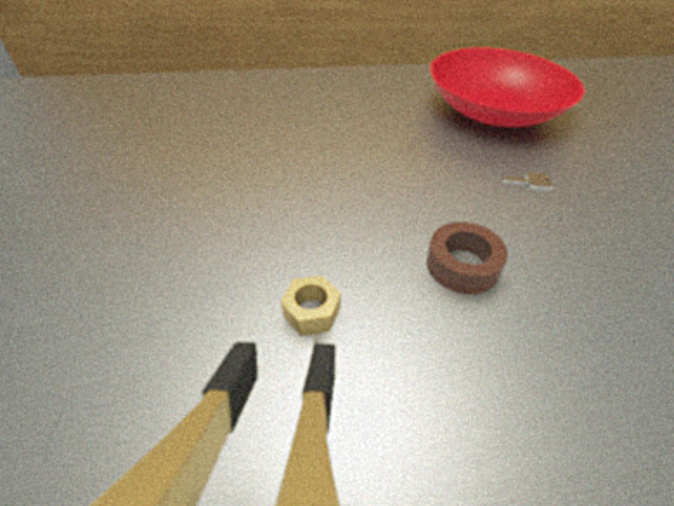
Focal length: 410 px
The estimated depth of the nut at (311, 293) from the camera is 0.264 m.
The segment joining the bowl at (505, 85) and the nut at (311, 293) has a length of 0.387 m.
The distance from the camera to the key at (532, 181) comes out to 0.360 m.
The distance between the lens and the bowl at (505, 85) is 0.490 m.
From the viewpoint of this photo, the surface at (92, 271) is 0.288 m away.
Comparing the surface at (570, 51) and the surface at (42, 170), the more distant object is the surface at (570, 51).
